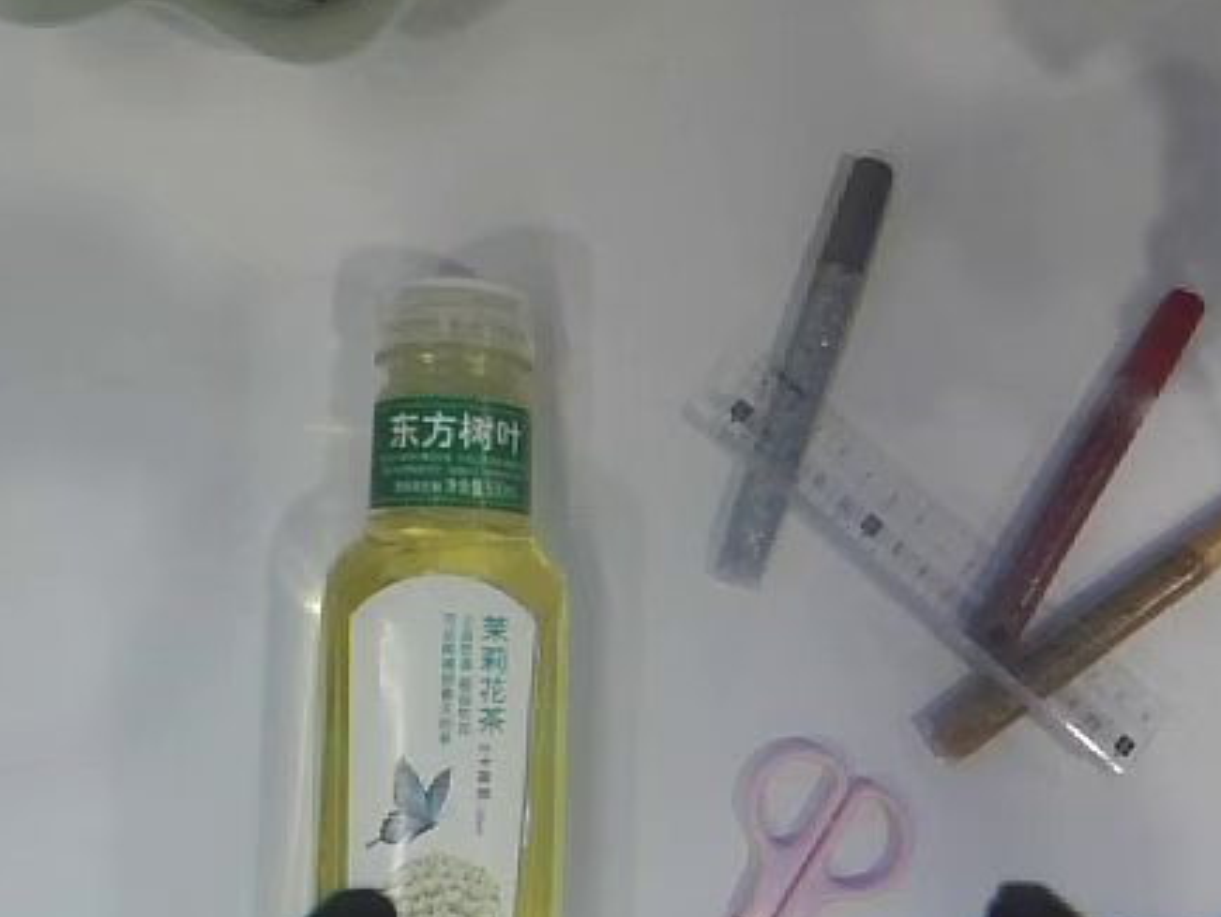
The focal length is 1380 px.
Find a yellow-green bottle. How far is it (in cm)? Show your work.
Pixel: (443, 614)
Opposite edges: (324, 694), (564, 694)
Span in the image = 564 - 324 = 240 px
Real span ≈ 5.8 cm
Depth = focal length * real span / span in the image = 1380 * 5.8 / 240 = 33.4 cm
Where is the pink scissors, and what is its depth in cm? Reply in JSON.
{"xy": [791, 881], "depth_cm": 40.2}
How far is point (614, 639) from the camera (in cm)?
39.7
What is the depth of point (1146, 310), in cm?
42.6
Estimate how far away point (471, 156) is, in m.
0.395
